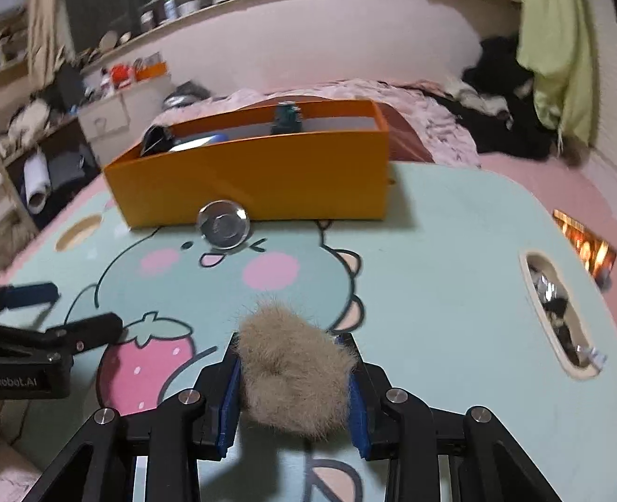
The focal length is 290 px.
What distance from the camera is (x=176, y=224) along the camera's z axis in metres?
0.218

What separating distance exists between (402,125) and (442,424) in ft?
1.029

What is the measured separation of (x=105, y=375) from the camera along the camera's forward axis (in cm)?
11.7

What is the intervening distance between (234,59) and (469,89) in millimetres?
1024

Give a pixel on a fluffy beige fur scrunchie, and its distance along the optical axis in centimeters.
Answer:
(296, 372), 8.7 centimeters

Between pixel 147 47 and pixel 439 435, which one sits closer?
pixel 439 435

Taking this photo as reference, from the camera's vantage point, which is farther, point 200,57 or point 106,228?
point 200,57

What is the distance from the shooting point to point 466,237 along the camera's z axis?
177 millimetres

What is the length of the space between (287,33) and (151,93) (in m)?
0.694

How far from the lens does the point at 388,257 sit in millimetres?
168

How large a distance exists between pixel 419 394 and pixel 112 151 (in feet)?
5.069

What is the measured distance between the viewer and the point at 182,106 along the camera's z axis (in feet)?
3.819

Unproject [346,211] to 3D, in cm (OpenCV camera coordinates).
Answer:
(2.6, -2.6, 19.3)

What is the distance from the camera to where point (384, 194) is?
181mm

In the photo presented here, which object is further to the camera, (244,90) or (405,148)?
(244,90)

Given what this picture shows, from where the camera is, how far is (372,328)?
0.132m

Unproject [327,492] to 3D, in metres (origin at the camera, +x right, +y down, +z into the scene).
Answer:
(0.008, 0.085, 0.076)

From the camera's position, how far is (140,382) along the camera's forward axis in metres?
0.115
